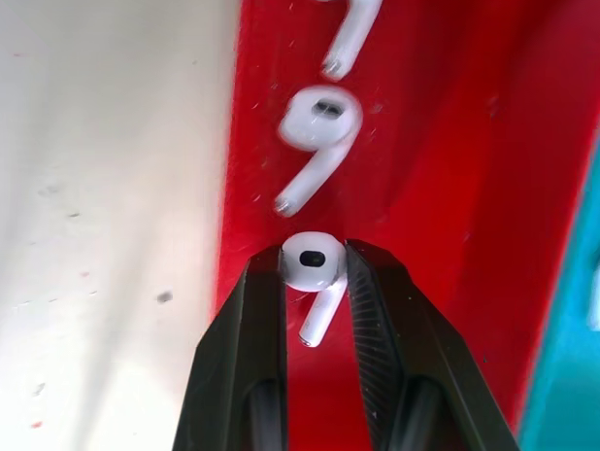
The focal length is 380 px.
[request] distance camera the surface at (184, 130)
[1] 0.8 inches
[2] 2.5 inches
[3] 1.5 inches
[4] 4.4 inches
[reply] [4] 4.4 inches
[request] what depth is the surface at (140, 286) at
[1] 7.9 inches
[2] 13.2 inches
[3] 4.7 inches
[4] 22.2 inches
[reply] [3] 4.7 inches
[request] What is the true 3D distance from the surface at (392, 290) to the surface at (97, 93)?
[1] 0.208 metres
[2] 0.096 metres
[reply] [2] 0.096 metres
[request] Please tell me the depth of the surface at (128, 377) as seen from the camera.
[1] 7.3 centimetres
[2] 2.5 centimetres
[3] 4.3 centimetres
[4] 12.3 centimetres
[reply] [4] 12.3 centimetres
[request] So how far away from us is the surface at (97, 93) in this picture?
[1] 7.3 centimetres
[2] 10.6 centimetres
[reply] [2] 10.6 centimetres
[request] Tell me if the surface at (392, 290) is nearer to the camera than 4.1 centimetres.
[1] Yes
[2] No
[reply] [2] No
